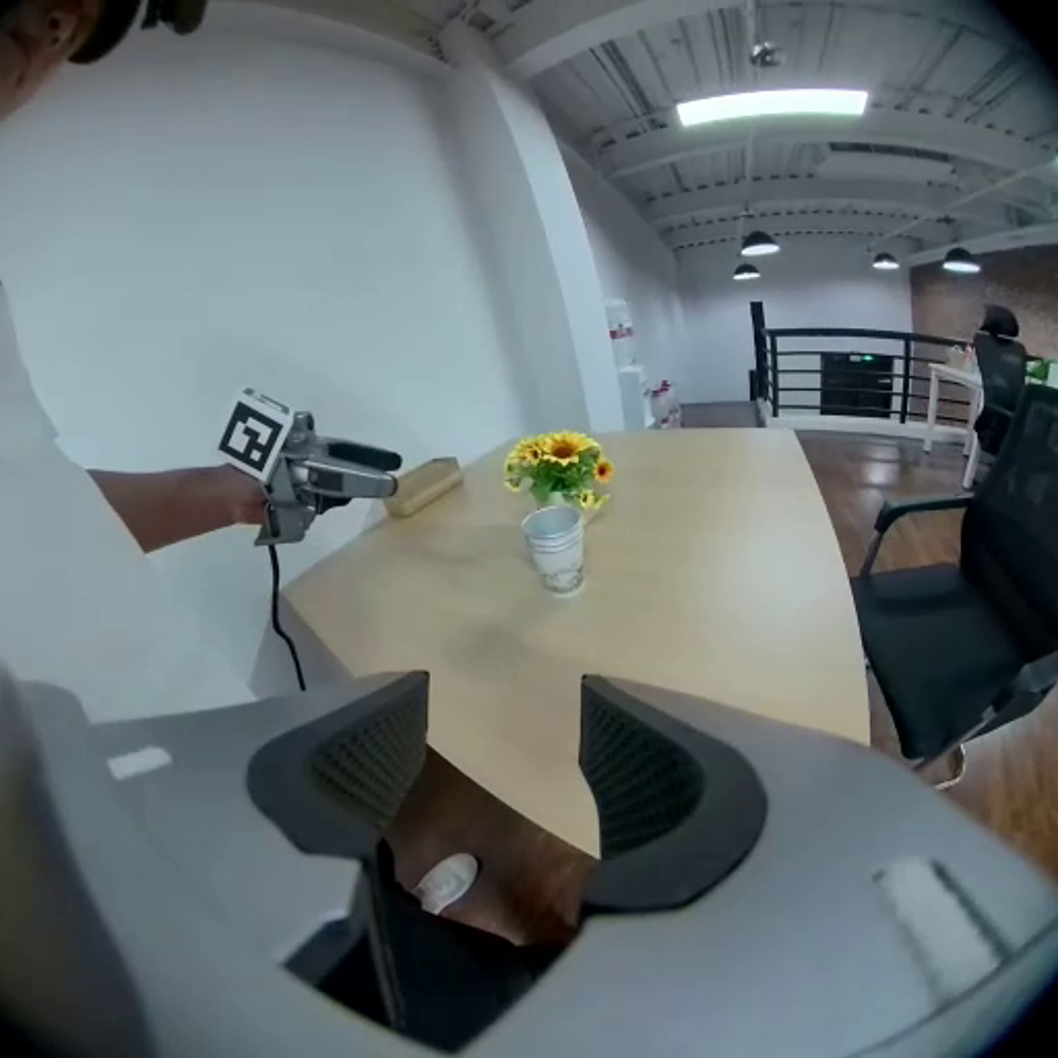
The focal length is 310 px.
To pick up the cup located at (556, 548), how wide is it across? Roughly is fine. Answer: about 0.07 m
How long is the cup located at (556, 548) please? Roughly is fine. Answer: about 0.11 m
